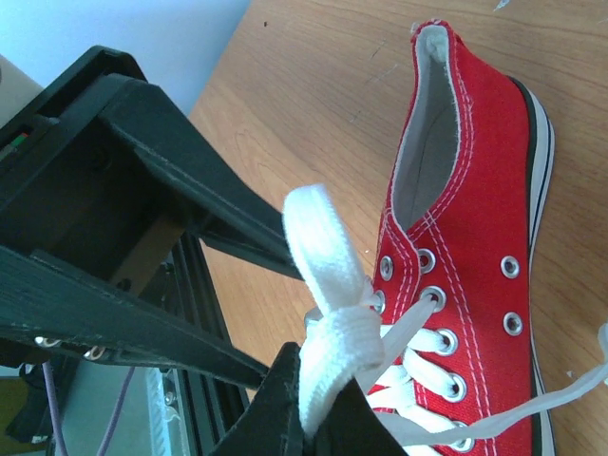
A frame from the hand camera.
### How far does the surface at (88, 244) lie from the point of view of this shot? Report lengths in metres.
0.118

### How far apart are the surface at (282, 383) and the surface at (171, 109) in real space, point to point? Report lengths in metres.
0.083

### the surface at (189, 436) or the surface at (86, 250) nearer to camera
surface at (86, 250)

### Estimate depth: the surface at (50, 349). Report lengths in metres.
0.120

